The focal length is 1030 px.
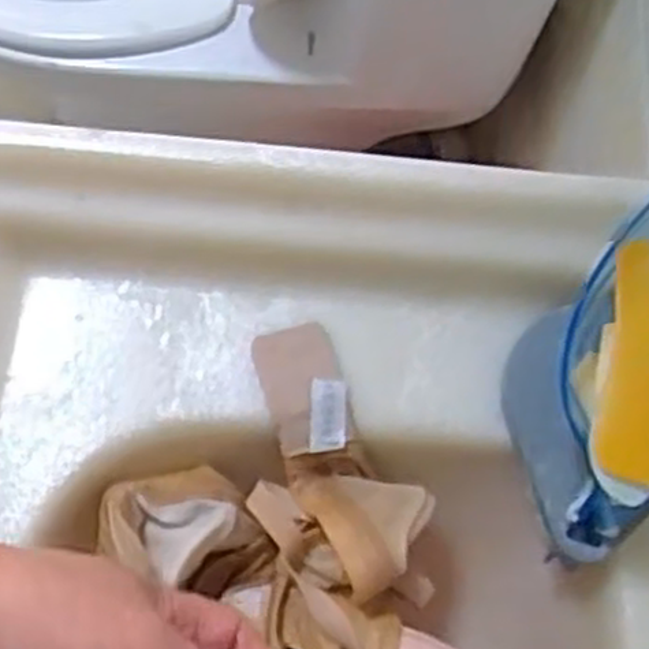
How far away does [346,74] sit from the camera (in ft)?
3.42

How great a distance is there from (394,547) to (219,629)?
0.13 metres

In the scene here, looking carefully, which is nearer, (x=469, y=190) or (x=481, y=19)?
(x=469, y=190)

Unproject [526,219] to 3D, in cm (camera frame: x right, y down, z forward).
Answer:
(9.3, -5.0, 49.3)

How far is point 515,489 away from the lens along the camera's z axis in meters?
0.53

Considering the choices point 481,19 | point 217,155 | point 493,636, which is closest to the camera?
point 217,155

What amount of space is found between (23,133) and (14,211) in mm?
38

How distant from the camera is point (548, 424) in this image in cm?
49.1

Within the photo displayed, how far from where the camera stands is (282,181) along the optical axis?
0.48 metres

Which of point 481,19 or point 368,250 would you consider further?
point 481,19

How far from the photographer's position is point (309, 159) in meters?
0.48

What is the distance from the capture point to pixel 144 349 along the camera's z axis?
50.1 cm

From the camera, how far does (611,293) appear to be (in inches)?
18.51

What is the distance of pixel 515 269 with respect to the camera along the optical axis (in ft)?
1.66

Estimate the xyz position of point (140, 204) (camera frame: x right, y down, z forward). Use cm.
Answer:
(-8.8, -5.7, 48.2)

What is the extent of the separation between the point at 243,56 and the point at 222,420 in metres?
0.61

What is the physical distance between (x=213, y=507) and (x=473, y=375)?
142mm

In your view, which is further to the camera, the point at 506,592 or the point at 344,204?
the point at 506,592

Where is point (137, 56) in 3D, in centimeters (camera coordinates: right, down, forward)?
(-19.0, -27.3, 101.4)

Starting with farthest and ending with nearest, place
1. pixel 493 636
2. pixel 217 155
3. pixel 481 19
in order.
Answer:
pixel 481 19 → pixel 493 636 → pixel 217 155

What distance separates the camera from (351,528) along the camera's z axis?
48.7cm

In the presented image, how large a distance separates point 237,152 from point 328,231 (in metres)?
0.06
